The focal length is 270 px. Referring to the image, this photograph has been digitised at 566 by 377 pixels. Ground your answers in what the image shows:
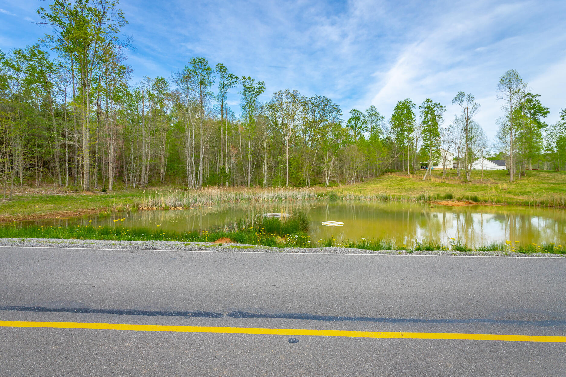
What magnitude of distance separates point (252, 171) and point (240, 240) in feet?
126

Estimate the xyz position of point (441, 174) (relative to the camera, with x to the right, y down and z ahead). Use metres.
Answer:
(30.88, -2.73, 53.20)

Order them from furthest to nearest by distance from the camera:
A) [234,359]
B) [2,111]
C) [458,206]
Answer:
[458,206]
[2,111]
[234,359]

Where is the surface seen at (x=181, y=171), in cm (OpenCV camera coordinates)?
(-2036, -345, 5328)

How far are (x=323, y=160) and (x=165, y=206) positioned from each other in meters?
33.9

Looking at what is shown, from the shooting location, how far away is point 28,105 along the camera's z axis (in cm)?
2816

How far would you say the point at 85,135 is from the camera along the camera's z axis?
23889 mm

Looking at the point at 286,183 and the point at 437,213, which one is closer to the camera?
the point at 437,213

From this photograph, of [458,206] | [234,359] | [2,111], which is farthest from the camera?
[458,206]

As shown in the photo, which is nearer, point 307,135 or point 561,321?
point 561,321

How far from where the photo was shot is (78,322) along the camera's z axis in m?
3.28

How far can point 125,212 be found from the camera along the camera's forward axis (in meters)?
18.2

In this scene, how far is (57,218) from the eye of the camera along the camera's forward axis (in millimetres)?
15134

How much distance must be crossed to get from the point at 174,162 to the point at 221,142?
19.4m

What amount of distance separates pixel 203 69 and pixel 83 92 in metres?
14.5

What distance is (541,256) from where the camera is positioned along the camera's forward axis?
673 cm

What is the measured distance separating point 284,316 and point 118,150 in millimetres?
41266

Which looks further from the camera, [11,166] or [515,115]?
[515,115]

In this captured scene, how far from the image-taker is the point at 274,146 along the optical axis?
155 ft

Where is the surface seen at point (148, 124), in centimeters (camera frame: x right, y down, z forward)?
(-2037, -976, 4028)

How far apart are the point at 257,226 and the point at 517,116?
4380cm

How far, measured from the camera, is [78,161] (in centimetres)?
3371

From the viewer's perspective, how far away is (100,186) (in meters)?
35.0
